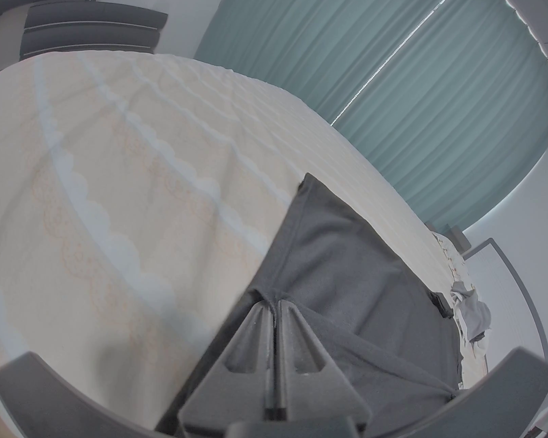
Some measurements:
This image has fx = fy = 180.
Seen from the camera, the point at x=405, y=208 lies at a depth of 81.8 cm.
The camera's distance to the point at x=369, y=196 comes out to 43.5 cm.
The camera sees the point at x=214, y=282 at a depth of 10.0 cm.
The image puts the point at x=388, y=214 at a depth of 45.3 cm.
